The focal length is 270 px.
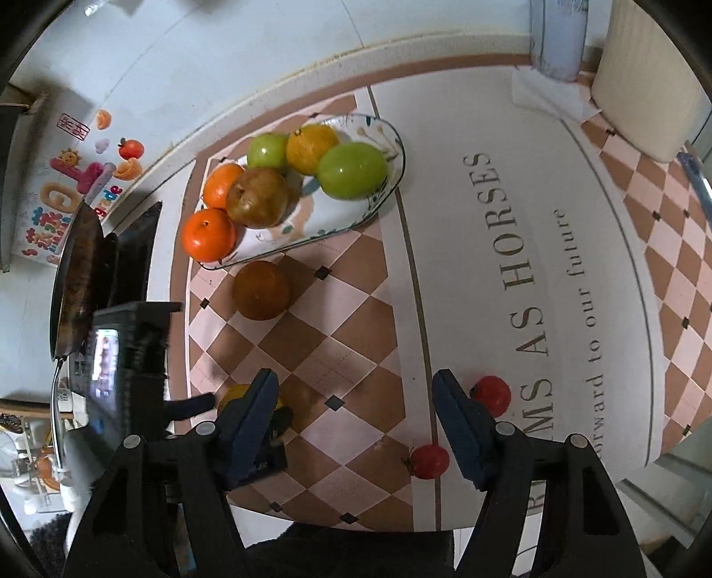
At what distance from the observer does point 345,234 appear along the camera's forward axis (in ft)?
0.844

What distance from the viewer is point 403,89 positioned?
0.904 ft

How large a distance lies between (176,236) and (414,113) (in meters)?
0.382

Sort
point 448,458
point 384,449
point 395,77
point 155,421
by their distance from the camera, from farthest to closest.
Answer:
point 395,77 > point 384,449 > point 448,458 > point 155,421

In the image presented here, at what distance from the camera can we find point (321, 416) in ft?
0.754

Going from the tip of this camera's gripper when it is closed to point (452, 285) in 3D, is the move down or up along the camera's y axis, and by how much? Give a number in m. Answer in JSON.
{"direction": "up", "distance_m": 0.050}

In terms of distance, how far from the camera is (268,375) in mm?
106

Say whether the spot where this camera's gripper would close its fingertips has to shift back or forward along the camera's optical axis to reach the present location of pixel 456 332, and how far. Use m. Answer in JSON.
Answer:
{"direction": "forward", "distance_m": 0.078}

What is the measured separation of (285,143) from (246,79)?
0.190m

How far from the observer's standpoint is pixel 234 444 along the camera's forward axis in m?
0.071

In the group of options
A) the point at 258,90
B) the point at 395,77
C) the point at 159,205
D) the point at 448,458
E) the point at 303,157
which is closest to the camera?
the point at 448,458

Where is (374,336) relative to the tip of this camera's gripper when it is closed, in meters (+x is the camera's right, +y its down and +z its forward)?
(0.015, -0.007, 0.100)

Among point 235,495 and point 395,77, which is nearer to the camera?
point 235,495

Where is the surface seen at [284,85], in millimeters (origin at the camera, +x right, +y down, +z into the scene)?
(-104, -321, 304)

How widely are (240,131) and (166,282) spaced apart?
0.270 metres

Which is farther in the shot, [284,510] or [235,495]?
[235,495]

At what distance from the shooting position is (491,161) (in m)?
0.222

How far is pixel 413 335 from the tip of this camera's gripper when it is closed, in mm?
101

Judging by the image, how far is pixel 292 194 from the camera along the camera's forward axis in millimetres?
282

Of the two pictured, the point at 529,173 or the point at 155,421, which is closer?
the point at 155,421

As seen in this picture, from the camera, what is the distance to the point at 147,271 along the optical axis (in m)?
0.376

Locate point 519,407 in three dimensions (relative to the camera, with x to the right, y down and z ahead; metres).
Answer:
(0.130, 0.083, 0.177)

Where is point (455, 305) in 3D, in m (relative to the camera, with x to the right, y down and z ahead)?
(0.081, 0.003, 0.211)

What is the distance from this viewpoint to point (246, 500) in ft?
0.775

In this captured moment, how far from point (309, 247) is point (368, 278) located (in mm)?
71

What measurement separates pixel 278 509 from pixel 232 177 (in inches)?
14.47

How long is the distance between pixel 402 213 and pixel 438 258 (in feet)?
0.184
